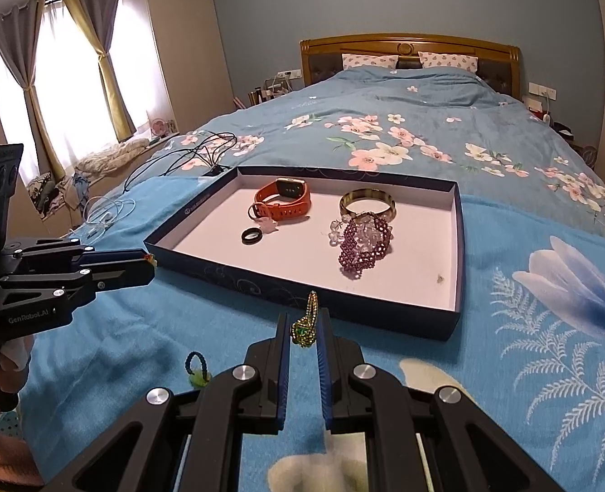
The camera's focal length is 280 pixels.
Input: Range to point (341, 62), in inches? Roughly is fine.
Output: It's 74 in away.
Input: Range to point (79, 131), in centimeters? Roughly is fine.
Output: Approximately 167 cm.
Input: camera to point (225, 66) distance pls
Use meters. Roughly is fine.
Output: I'd say 2.46 m.
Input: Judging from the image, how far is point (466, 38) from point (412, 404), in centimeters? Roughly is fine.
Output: Roughly 231 cm.
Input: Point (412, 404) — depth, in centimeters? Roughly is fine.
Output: Around 7 cm.
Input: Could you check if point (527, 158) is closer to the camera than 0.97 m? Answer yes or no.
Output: yes
